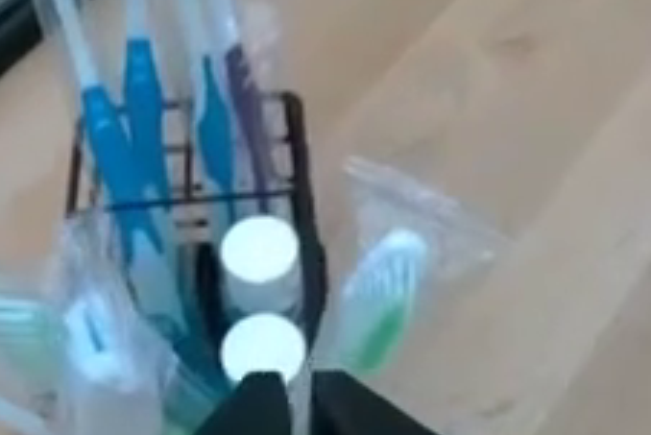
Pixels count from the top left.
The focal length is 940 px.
Width-wise, the white cap at (x=263, y=240) comes in at two centimetres.
The depth of the white cap at (x=263, y=240) is twenty-six centimetres.
